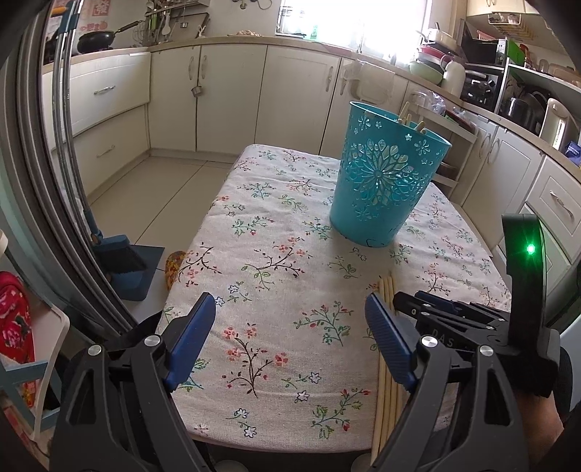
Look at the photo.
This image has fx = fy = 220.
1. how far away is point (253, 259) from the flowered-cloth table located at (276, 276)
Approximately 3.1 cm
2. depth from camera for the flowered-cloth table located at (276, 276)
Approximately 21.5 cm
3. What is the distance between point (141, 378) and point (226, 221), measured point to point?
Approximately 22.2 cm
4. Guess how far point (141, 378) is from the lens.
Approximately 4.8 cm
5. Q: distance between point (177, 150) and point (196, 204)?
Approximately 55.9 cm
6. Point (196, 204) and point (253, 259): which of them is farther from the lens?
Point (196, 204)
